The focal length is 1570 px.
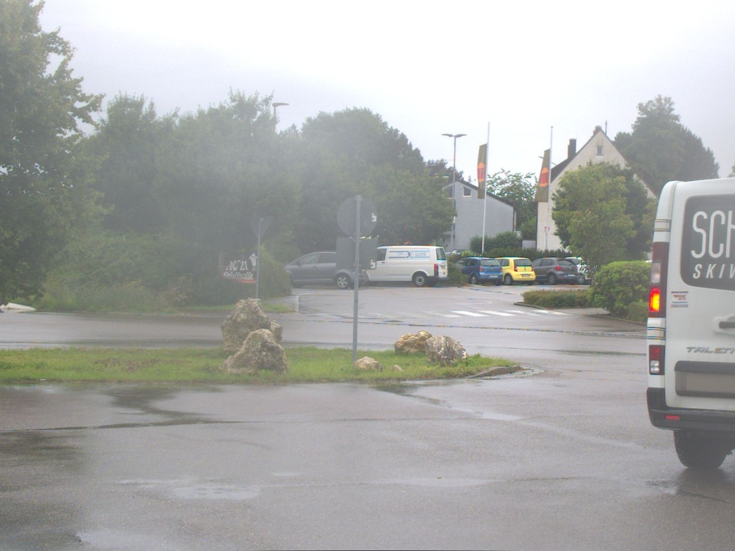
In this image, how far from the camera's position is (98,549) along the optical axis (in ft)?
25.8

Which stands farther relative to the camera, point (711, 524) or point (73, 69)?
point (73, 69)

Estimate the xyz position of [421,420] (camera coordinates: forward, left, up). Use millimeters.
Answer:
(13934, -478, -1275)

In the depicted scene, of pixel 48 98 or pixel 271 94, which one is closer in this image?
pixel 48 98

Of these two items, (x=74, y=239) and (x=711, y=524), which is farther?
(x=74, y=239)

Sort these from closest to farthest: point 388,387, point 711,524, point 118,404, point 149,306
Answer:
point 711,524 < point 118,404 < point 388,387 < point 149,306

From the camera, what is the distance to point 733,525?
29.5 ft

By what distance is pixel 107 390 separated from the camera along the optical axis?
57.0 ft

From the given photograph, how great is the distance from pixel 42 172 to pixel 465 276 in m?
57.6

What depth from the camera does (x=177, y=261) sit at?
49.8 m

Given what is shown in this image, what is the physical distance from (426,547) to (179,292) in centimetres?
4061

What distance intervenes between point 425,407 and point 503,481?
4.82 m

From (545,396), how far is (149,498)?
8.21 m

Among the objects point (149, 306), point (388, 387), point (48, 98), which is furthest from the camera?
point (149, 306)

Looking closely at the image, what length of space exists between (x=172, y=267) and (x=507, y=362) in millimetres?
28423

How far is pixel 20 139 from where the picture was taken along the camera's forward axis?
21.3 metres

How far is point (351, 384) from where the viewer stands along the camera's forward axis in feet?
59.8

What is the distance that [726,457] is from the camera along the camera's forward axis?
394 inches

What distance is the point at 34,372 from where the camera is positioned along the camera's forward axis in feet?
58.0

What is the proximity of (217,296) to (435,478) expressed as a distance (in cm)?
3788

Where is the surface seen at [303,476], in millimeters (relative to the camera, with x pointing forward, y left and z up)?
(10307, 419, -1311)

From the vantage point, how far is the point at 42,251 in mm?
22649

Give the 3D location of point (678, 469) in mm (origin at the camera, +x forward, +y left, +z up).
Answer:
(9802, -1937, -1200)
